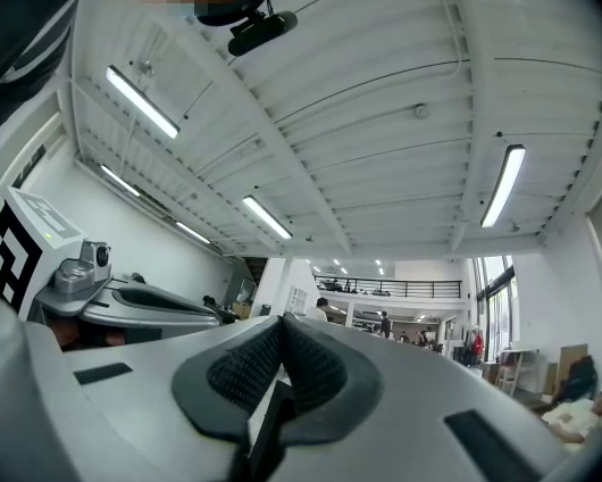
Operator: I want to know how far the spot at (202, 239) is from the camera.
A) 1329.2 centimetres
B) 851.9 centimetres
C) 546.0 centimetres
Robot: C)
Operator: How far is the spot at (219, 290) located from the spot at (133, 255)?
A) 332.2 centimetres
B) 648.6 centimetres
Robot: A)
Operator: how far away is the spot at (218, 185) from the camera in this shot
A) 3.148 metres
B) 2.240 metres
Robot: A)
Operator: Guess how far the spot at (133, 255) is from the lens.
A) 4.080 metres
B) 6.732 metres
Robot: A)
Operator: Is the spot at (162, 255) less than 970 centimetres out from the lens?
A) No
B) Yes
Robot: B)
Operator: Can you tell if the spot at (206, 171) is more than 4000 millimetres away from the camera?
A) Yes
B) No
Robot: B)
